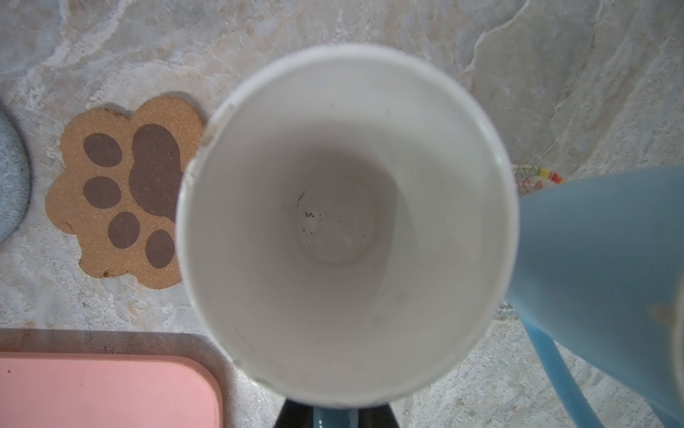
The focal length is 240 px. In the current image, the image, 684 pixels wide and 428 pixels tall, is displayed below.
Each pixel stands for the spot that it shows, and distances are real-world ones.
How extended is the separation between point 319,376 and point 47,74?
0.25 meters

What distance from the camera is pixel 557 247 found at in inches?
3.85

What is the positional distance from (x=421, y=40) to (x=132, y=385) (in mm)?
308

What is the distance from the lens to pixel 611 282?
77mm

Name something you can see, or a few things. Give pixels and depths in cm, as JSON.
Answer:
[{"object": "beige coaster", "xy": [533, 177], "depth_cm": 16.5}, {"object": "plain blue cup", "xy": [599, 259], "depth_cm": 8.2}]

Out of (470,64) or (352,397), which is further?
(470,64)

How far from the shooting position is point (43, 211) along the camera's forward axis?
169 mm

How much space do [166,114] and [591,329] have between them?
0.780 ft

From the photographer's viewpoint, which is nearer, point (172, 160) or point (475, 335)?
point (475, 335)

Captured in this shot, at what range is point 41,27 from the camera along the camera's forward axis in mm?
158

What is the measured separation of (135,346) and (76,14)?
0.21m

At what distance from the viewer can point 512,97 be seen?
16.5cm

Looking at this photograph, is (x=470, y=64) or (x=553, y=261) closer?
(x=553, y=261)

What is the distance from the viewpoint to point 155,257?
0.17 m

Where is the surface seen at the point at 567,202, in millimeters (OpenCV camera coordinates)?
(103, -12, 103)

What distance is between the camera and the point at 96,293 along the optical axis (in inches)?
6.87

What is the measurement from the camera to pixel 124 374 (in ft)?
0.58

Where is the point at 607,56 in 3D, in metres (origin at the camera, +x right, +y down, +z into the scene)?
(0.187, -0.110, 0.163)
